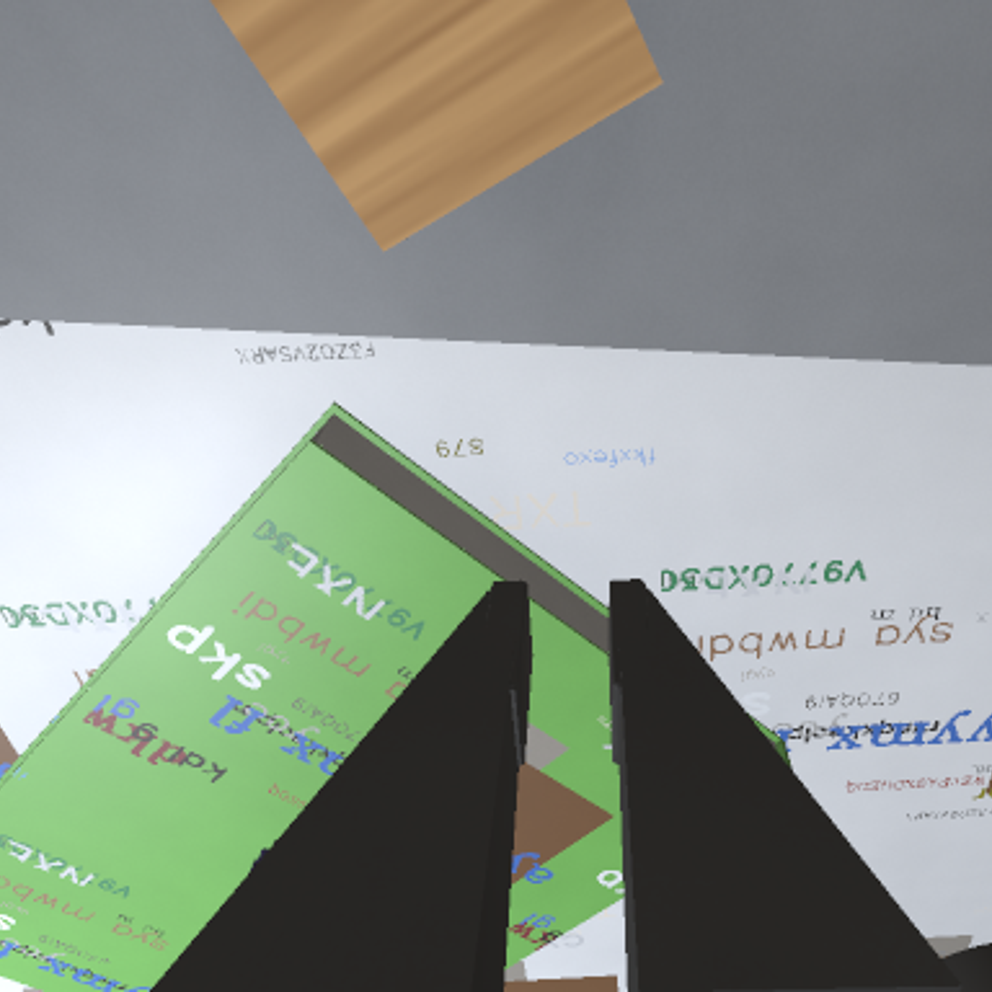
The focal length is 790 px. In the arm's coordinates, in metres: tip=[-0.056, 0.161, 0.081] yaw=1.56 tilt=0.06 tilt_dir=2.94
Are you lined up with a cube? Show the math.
Cube: at (440, 89)
Spot straight below the gripper: (571, 459)
Gap right in the image ≈ -0.015 m
Gap up in the image ≈ 0.083 m
Image right, in the arm's axes = (cos(yaw), sin(yaw)) = (cos(1.56), sin(1.56)) = (0.011, 1.000)
Image up, in the arm's axes = (-sin(yaw), cos(yaw)) = (-1.000, 0.011)
Move = gap right · image right + gap up · image up = -0.015 · (0.011, 1.000) + 0.083 · (-1.000, 0.011) = (-0.083, -0.014) m
Goal = tip + move = (-0.056, 0.161) + (-0.083, -0.014) = (-0.139, 0.147) m
Distance to move = √((-0.083)² + (-0.014)²) = 0.084 m
Lined up (within 0.02 m)? 0.084 ≥ 0.02, so no
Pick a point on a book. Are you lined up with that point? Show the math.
Book: at (277, 722)
Spot straight below the gripper: (571, 459)
Gap right in the image ≈ -0.077 m
Gap up in the image ≈ -0.067 m
Image right, in the arm's axes = (cos(yaw), sin(yaw)) = (cos(1.56), sin(1.56)) = (0.011, 1.000)
Image up, in the arm's axes = (-sin(yaw), cos(yaw)) = (-1.000, 0.011)
Move = gap right · image right + gap up · image up = -0.077 · (0.011, 1.000) + (-0.067) · (-1.000, 0.011) = (0.066, -0.078) m
Goal = tip + move = (-0.056, 0.161) + (0.066, -0.078) = (0.010, 0.083) m
Distance to move = √(0.066² + (-0.078)²) = 0.102 m
Lined up (within 0.02 m)? 0.102 ≥ 0.02, so no
